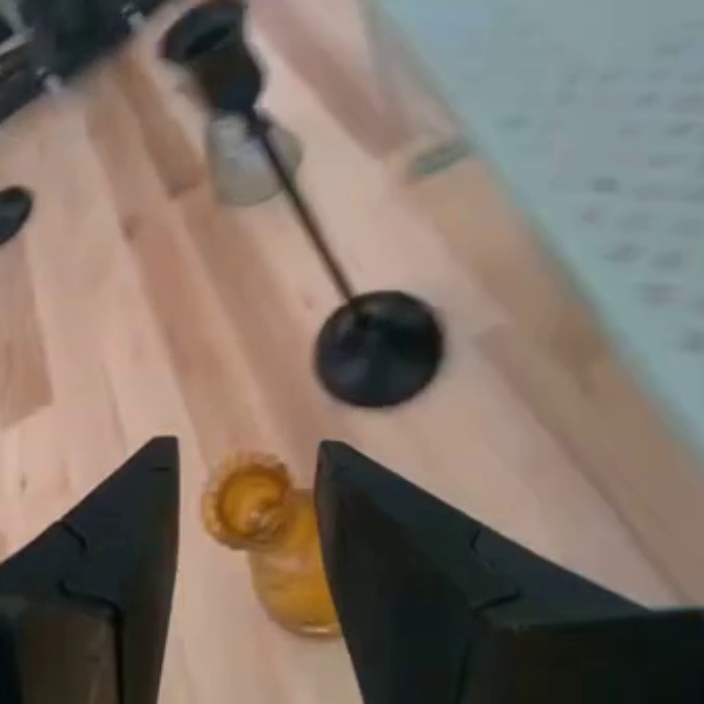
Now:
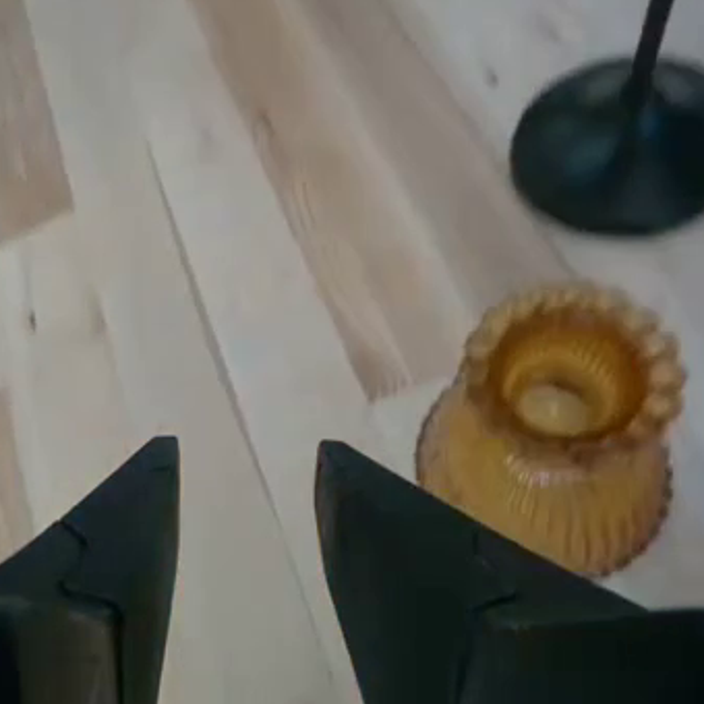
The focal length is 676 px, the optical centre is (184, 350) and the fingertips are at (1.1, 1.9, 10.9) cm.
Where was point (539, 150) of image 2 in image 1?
[325, 354]
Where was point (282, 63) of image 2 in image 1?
[185, 293]
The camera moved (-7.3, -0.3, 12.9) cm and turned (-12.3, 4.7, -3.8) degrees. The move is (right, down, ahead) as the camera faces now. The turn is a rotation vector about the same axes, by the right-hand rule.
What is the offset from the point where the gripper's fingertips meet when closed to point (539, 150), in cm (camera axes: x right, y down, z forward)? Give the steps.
Same point in image 1: (325, 354)
Lens distortion: small
Without the rotation = (325, 354) rotated by (12.3, -4.7, 3.8) degrees = (274, 215)
Disparity in x = 274 - 539 = -265 px
Pixels from centre = 274 - 184 = 90 px
Depth = (focal length × move right - pixels from centre × move ahead) / disparity = (676 × (-7.3) - 90 × 12.9) / (-265) = (-4934.8 - 1161) / (-265) = -6095.8 / (-265) = 23.0 cm
Right of the camera ≈ 12.2 cm
Down from the camera ≈ -6.9 cm
Offset = (right, down, depth) - fingertips = (12.2, -6.9, 23.0) - (1.1, 1.9, 10.9) = (11.1, -8.8, 12.1) cm
If I closed now, would that point be between the fingertips? no
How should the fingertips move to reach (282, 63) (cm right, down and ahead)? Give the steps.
Same point in image 1: (185, 293)
Lens distortion: small
Without the rotation = (185, 293) rotated by (12.3, -4.7, 3.8) degrees = (137, 140)
Disparity in x = 137 - 282 = -145 px
Pixels from centre = 137 - 184 = -47 px
Depth = (focal length × move right - pixels from centre × move ahead) / disparity = (676 × (-7.3) - (-47) × 12.9) / (-145) = (-4934.8 - (-606.3)) / (-145) = -4328.5 / (-145) = 29.9 cm
Right of the camera ≈ 4.4 cm
Down from the camera ≈ -12.8 cm
Offset = (right, down, depth) - fingertips = (4.4, -12.8, 29.9) - (1.1, 1.9, 10.9) = (3.3, -14.7, 19.0) cm
If I closed now, would that point be between the fingertips? no
